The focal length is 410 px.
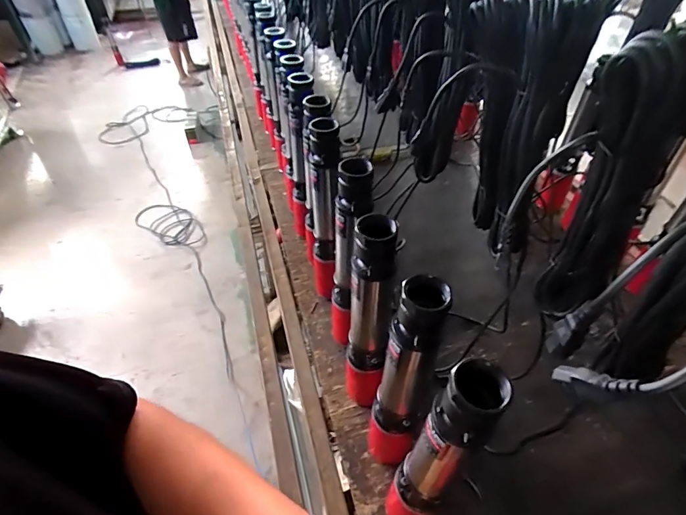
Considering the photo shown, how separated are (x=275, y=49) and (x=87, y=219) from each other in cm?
186.8

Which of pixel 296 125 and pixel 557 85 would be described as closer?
pixel 557 85

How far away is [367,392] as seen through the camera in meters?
0.824

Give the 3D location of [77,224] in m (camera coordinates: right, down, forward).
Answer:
(-1.491, -0.187, 2.296)

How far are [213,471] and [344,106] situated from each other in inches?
66.20

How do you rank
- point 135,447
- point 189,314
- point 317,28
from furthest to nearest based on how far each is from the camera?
point 189,314
point 317,28
point 135,447

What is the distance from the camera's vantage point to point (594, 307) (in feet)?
1.072

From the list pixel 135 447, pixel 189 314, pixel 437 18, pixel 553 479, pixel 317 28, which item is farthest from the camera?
pixel 189 314

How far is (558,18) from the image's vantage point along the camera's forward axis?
0.415m

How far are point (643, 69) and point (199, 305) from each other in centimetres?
191.0

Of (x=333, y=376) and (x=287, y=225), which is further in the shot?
(x=287, y=225)

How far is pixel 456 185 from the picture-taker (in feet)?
4.251

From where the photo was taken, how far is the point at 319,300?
1013 mm

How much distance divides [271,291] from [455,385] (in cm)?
155.1

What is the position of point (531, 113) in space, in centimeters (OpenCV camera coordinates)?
(22.7, -17.2, 49.0)

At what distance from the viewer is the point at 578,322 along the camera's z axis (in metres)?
0.336

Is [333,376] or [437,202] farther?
[437,202]

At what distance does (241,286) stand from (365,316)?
1.505m

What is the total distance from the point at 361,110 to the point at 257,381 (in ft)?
3.782

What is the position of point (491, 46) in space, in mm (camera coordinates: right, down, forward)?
(184, -262, 505)

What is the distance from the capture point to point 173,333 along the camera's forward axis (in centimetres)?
189.7

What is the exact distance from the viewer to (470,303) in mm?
1038

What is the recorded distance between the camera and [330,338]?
0.925 metres
